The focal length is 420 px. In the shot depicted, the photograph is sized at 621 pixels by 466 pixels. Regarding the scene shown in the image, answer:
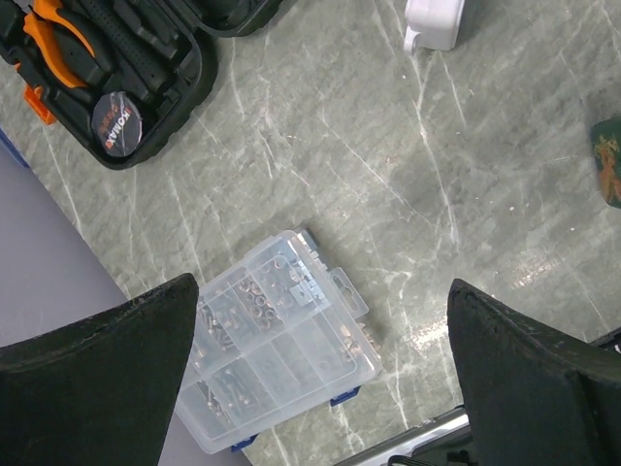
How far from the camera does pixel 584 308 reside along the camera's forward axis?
0.297m

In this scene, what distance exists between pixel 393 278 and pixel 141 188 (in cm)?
25.2

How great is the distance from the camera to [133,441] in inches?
4.17

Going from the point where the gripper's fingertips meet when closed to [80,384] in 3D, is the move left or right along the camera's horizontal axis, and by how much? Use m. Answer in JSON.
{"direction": "left", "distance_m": 0.049}

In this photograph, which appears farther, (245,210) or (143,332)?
(245,210)

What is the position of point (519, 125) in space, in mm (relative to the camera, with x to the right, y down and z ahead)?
(148, -76, 286)

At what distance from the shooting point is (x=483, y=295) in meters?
0.118

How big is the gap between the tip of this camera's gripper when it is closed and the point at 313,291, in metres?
0.181

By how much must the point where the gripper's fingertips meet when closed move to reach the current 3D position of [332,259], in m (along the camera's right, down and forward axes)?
(0.015, 0.004, 0.209)

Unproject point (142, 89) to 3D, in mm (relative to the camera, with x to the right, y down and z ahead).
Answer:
(-141, -121, 363)

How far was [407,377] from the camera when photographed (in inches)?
14.10

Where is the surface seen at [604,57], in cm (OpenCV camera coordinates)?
(19.3, -11.5, 26.0)

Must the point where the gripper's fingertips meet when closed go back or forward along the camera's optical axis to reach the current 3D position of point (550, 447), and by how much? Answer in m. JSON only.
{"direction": "back", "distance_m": 0.077}

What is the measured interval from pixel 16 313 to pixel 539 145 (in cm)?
46.6

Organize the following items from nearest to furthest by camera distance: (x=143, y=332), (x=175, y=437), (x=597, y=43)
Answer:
(x=143, y=332) → (x=597, y=43) → (x=175, y=437)

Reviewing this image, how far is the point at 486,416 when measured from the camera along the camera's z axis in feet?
0.343

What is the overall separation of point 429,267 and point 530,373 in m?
0.255

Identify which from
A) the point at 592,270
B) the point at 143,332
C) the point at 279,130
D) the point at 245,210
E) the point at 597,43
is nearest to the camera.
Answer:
the point at 143,332

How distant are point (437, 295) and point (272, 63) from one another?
230 mm

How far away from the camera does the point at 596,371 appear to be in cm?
6.6

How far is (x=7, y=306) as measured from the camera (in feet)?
1.300

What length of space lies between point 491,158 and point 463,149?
0.84 inches

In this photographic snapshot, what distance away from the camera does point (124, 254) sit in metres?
0.436

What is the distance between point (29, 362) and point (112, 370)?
0.86 inches

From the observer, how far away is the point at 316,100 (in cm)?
33.4

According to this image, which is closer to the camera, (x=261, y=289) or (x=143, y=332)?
(x=143, y=332)

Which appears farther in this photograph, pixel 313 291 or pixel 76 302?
pixel 76 302
